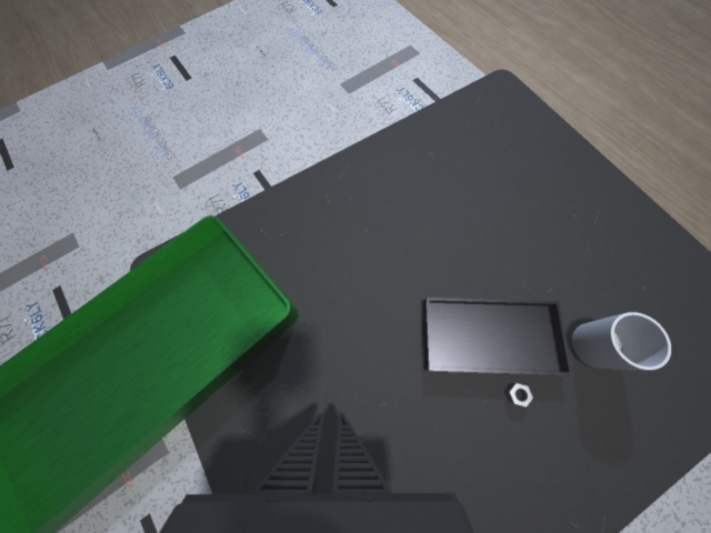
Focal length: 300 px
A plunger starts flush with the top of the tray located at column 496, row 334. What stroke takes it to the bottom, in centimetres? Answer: 1 centimeter
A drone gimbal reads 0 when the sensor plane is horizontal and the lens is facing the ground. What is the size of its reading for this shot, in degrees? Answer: 19 deg
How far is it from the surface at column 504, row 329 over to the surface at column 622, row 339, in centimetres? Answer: 8 centimeters
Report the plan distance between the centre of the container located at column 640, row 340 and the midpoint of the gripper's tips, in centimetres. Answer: 19 centimeters
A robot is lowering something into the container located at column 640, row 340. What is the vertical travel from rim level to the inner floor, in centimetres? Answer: 3 centimeters
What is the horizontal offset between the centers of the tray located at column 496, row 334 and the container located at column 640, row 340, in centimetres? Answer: 7 centimeters
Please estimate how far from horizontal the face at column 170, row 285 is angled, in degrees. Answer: 0 deg
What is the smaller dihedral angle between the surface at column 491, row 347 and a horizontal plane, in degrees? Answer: 0 deg
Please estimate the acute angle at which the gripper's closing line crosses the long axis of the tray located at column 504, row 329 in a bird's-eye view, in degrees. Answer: 2 deg
